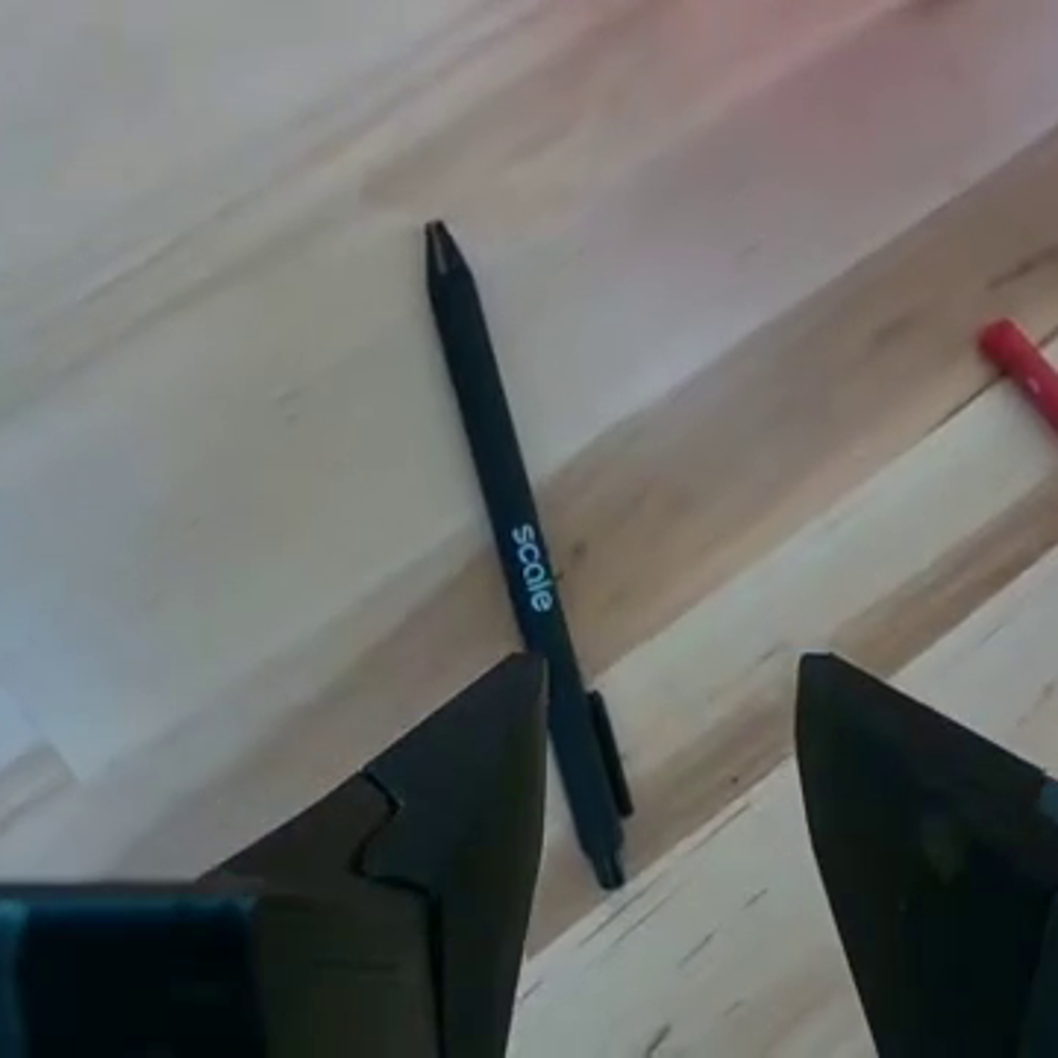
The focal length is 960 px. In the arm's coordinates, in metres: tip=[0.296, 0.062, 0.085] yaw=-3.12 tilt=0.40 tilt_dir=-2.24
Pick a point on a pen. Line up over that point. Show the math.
Pen: at (524, 559)
Going straight down, the gripper lands at: (534, 610)
Error right in the picture ≈ -0.002 m
Error up in the picture ≈ 0.011 m
Picture right, in the arm's axes = (cos(yaw), sin(yaw)) = (cos(-3.12), sin(-3.12)) = (-1.000, -0.022)
Picture up, in the arm's axes = (-sin(yaw), cos(yaw)) = (0.022, -1.000)
Move = error right × picture right + error up × picture up = -0.002 × (-1.000, -0.022) + 0.011 × (0.022, -1.000) = (0.002, -0.011) m
Goal = tip + move = (0.296, 0.062) + (0.002, -0.011) = (0.298, 0.051) m
Length of the move = √(0.002² + (-0.011)²) = 0.011 m
Lined up before moving (within 0.02 m)? 0.011 < 0.02, so yes
